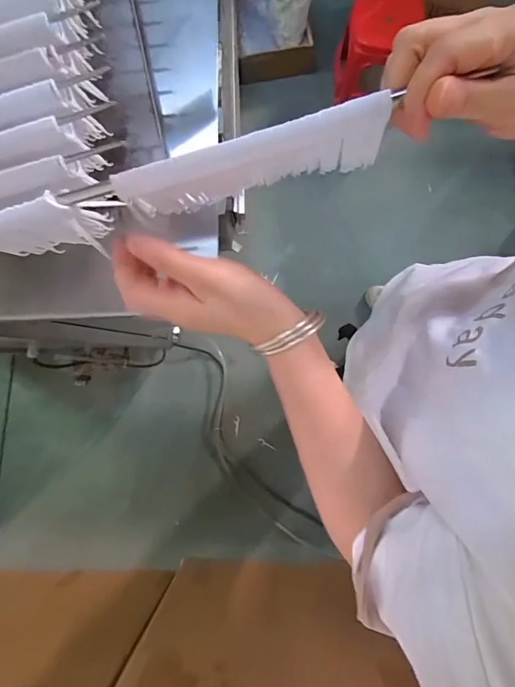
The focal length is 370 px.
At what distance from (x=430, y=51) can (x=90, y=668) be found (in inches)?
46.67

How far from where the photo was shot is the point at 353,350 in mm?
503

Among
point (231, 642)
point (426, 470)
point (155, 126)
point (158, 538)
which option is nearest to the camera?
point (426, 470)

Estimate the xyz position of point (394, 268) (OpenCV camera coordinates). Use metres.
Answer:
(0.512, -0.297, 1.300)

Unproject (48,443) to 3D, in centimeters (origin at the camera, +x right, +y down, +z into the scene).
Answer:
(-75.2, 32.7, 148.8)

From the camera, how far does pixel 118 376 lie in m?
1.087

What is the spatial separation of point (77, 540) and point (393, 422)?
1288 millimetres

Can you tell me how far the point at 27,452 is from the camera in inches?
56.82

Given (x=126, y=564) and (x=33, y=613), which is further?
(x=126, y=564)

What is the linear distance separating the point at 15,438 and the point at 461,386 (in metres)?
1.580

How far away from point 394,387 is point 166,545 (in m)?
1.230

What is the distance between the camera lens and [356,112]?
195mm

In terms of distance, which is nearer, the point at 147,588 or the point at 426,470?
the point at 426,470

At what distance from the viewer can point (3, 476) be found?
135.8 centimetres

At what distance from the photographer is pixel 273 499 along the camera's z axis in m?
1.274

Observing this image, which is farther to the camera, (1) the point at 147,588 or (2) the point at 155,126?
(1) the point at 147,588

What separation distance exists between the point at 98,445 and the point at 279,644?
2.718ft

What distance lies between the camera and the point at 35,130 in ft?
0.803

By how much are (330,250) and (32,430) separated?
1.273m

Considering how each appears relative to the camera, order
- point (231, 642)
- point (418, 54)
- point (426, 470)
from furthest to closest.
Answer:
point (231, 642) > point (426, 470) > point (418, 54)

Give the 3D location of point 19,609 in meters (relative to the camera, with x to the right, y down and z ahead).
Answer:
(-0.555, 0.603, 1.036)

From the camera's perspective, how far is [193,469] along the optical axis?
1.468 m

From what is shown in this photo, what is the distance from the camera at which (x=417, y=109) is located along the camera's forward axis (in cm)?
18.1
